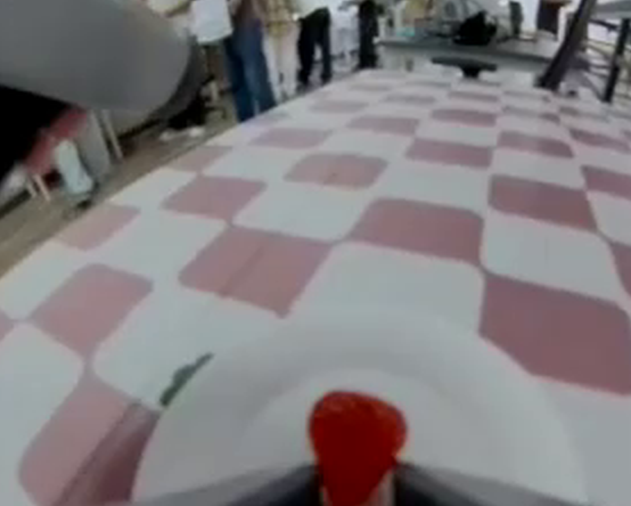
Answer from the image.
The white plate at [490, 406] and the small red strawberry at [358, 443] sit about 6.0 cm from each other.
The spot at [504, 14] and the spot at [463, 270] sit about 163.4 cm from each other.
The spot at [625, 35] and the spot at [618, 140] sit about 118.5 cm from each other.
The spot at [513, 229] and the spot at [623, 450] sit about 15.0 cm from each other.
From where the picture was taken, the white plate at [490, 406] is about 11.1 cm away.
Between the spot at [513, 229] and the small red strawberry at [358, 443], the more distant from the lens is the spot at [513, 229].
How much farther the spot at [625, 35] is than the spot at [481, 245] from the camera: 70.3 cm.
The spot at [463, 270] has a depth from the camera of 18.0 cm.
